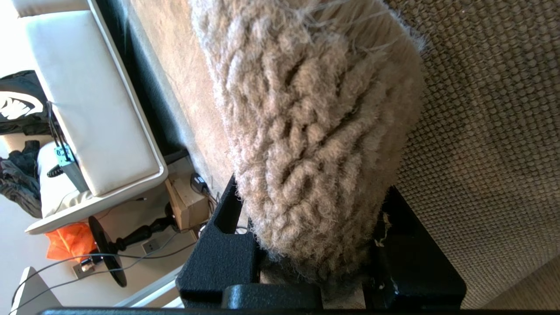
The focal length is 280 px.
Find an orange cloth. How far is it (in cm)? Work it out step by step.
Pixel: (72, 243)
Endpoints: (49, 245), (92, 236)
Apparent span = √((92 − 49)² + (245 − 236)²) = 44 px
Real span ≈ 14.1 cm
Distance from the camera = focal length × real span / apparent span = 280 × 14.1 / 44 = 89.7 cm
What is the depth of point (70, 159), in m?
0.79
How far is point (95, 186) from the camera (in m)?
0.77
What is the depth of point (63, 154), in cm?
78.6
